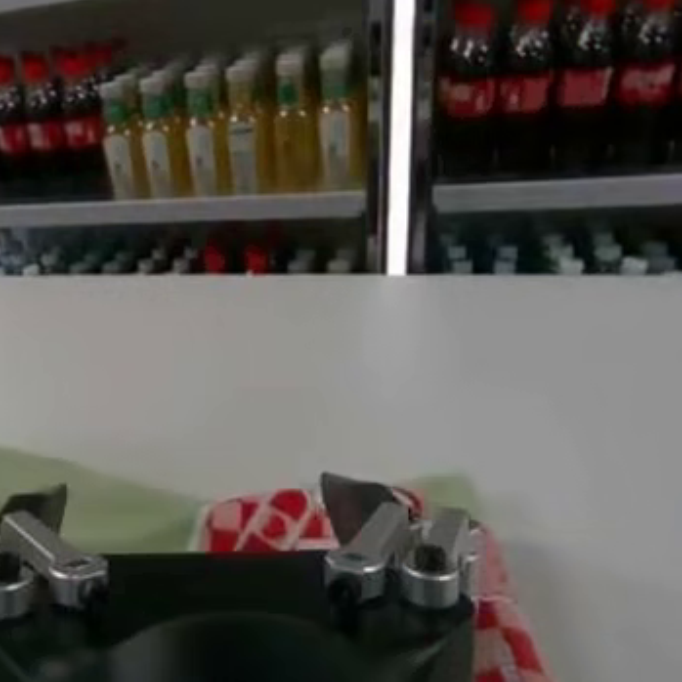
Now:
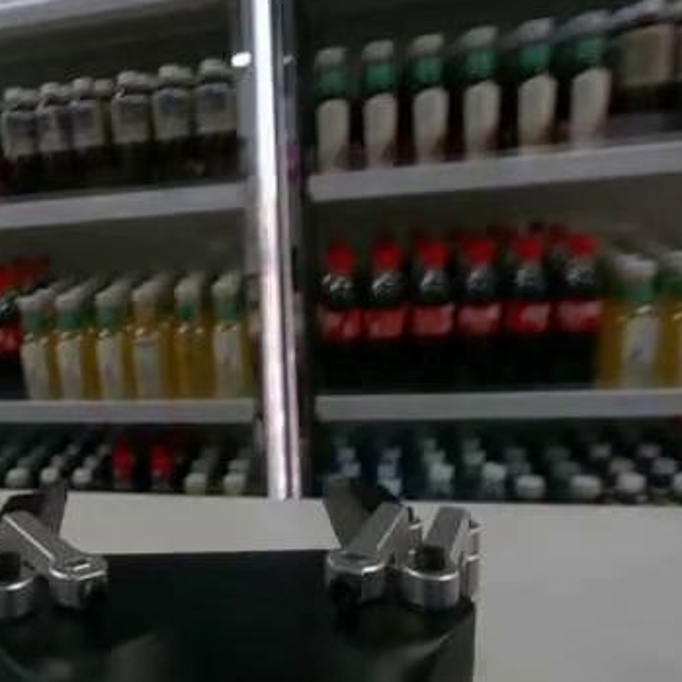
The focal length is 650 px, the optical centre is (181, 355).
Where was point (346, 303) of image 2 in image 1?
[479, 72]
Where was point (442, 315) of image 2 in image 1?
[600, 80]
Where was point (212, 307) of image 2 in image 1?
[318, 84]
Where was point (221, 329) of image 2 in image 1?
[329, 110]
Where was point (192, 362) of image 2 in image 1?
[293, 150]
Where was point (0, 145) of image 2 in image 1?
out of view
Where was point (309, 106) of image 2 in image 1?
out of view
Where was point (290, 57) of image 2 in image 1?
out of view
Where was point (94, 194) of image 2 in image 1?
out of view
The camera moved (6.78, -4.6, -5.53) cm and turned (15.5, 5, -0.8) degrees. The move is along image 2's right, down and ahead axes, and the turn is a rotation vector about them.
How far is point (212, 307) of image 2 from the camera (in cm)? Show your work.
In image 1: (318, 84)
Lens distortion: small
With the camera's turn undone = (318, 84) rotated by (-15.5, -5, 0.8) degrees = (254, 277)
Shift in x = 254 - 212 = 42 px
Pixels from centre = 254 - 181 = 73 px
Depth = (focal length * move right - pixels from centre * move ahead) / shift = (650 * 6.78 - 73 * (-5.53)) / 42 = (4407 - (-403.69)) / 42 = 4810.69 / 42 = 114.5 cm
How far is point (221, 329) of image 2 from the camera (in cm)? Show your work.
In image 1: (329, 110)
Lens distortion: small
With the camera's turn undone = (329, 110) rotated by (-15.5, -5, 0.8) degrees = (265, 300)
Shift in x = 265 - 221 = 44 px
Pixels from centre = 265 - 181 = 84 px
Depth = (focal length * move right - pixels from centre * move ahead) / shift = (650 * 6.78 - 84 * (-5.53)) / 44 = (4407 - (-464.52)) / 44 = 4871.52 / 44 = 110.7 cm
